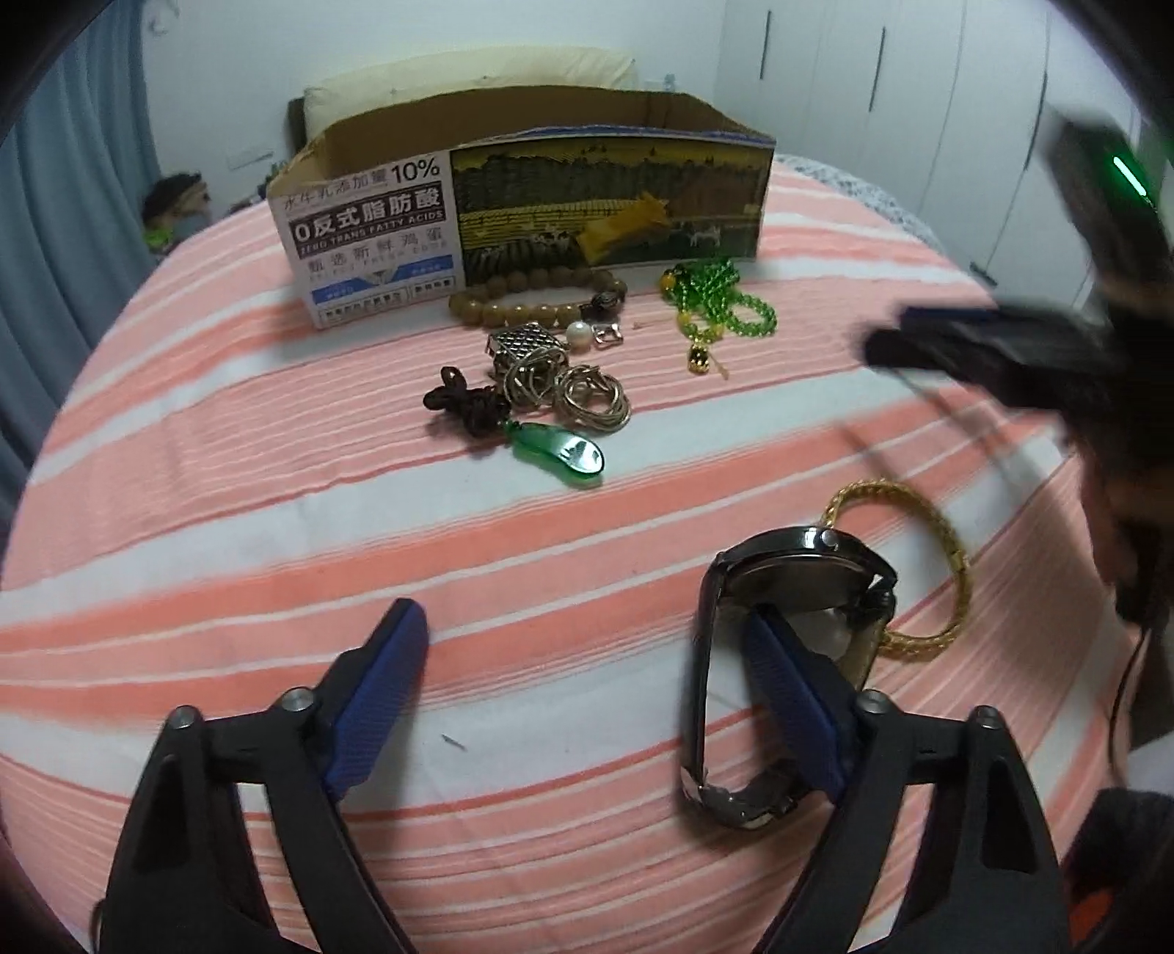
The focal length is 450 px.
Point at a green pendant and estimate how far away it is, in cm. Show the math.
Position in the image: (548, 442)
Edges: (507, 421), (602, 470)
Size in pixels = sqrt((602 - 507)^2 + (470 - 421)^2) = 107 px
Actual size ≈ 3.7 cm
Distance from the camera = focal length * actual size / size in pixels = 450 * 3.7 / 107 = 15.6 cm
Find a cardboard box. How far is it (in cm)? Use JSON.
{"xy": [422, 200], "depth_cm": 17.1}
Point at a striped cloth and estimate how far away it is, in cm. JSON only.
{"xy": [242, 481], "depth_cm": 14.3}
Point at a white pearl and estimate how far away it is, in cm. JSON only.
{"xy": [580, 336], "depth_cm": 18.6}
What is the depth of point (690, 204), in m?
0.213
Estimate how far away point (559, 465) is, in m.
0.151
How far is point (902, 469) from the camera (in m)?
0.154
